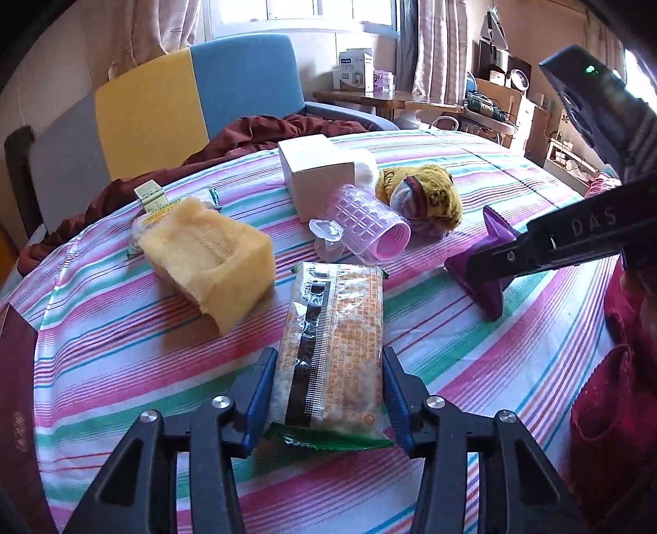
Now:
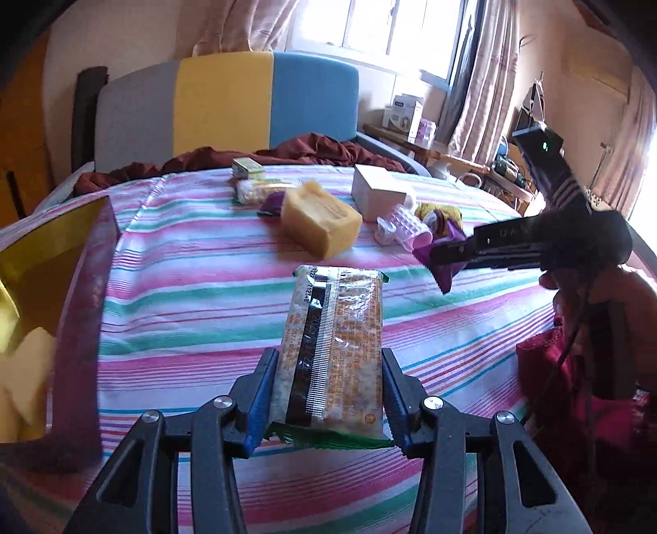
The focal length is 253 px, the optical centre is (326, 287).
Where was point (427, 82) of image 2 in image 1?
[372, 33]
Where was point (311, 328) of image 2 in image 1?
moved
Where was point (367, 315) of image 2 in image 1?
moved
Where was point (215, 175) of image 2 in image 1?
[124, 214]
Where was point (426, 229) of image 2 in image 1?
[395, 220]
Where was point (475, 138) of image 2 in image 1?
[439, 79]
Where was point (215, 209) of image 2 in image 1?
[111, 272]
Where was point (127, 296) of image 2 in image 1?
[49, 424]
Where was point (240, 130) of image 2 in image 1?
[174, 139]
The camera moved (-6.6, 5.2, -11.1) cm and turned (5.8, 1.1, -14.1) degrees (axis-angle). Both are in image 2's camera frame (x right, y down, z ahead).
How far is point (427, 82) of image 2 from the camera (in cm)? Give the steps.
In image 1: (372, 33)
Lens distortion: too large to triangulate
Estimated depth ~ 109.8 cm
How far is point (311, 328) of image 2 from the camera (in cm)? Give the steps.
In image 1: it moved, so can't triangulate
Estimated depth ~ 11.7 cm
